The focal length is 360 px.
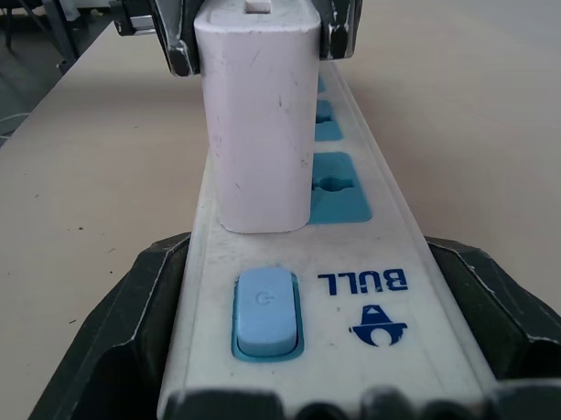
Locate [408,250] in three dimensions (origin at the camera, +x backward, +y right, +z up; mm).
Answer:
(-81, 28, -9)

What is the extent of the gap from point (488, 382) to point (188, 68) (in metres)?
0.076

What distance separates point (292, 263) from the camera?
7.9cm

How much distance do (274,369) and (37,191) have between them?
15.3 centimetres

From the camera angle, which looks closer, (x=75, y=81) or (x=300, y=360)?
(x=300, y=360)

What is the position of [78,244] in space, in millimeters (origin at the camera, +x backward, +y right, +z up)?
(-137, -78, -13)

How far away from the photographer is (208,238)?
0.084 meters

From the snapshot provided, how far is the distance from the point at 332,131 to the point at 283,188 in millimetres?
53

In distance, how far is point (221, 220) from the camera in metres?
0.085

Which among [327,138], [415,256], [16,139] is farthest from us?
[16,139]

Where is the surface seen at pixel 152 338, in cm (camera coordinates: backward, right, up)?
(-6.3, -2.3, -2.3)

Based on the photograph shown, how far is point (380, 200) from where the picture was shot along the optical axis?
94 mm

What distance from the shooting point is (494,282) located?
0.069 m

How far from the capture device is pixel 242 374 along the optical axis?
0.061 metres

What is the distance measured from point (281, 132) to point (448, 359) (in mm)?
51

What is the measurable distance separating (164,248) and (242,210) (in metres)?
0.020

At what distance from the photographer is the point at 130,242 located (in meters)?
0.139

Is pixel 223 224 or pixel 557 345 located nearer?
pixel 557 345

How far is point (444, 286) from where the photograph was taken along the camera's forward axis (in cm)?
7.4

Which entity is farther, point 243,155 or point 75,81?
point 75,81

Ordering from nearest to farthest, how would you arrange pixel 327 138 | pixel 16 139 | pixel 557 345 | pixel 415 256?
1. pixel 557 345
2. pixel 415 256
3. pixel 327 138
4. pixel 16 139

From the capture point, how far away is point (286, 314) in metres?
0.067
